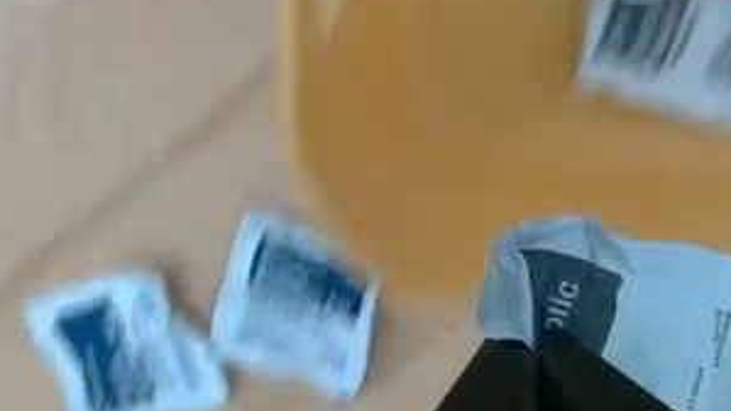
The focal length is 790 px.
1. How far away does pixel [108, 113] sit from the point where this was shot (inches)? A rough figure will do.
9 inches.
2. Could you tell me how far apart pixel [108, 113] and pixel [597, 184] really are (inches)? A rough figure will do.
5 inches.
3. Depth reading at pixel [45, 250] (inches)? A rough figure will do.
9 inches.
